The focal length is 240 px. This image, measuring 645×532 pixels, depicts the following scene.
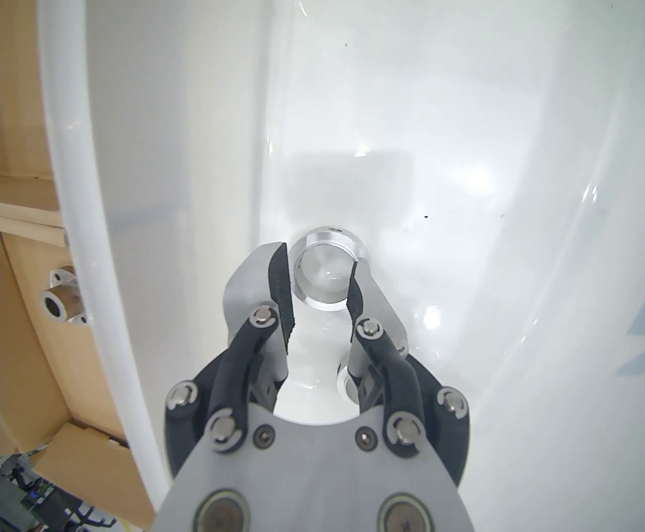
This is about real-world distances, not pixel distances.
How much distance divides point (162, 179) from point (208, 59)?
70 millimetres

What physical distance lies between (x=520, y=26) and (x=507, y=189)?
7.4cm

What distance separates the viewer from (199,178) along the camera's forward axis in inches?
5.77

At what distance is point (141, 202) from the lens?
121 millimetres

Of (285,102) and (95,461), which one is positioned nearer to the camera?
(285,102)

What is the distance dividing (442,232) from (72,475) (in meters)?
0.451

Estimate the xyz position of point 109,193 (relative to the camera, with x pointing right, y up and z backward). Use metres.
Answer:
(-0.093, 0.034, -0.104)

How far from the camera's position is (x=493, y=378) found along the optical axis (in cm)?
16.0

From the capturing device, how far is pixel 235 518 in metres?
0.045

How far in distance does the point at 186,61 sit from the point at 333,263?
0.140m

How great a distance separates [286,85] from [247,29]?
0.114ft

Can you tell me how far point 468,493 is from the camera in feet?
0.685

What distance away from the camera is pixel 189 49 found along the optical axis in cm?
12.3

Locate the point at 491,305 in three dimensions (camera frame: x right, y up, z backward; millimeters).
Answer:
(107, -22, -142)

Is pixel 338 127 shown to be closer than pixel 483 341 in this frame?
Yes

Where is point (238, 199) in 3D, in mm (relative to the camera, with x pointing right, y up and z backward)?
(-46, 43, -146)

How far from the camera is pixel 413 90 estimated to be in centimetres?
11.2

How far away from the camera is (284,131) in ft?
0.420

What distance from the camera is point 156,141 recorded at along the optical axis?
4.79 inches

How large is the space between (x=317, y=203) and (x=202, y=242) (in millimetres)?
83

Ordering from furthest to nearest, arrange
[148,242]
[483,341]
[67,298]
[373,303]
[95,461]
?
[95,461] → [67,298] → [483,341] → [148,242] → [373,303]

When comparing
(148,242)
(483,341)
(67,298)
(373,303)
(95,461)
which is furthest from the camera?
(95,461)
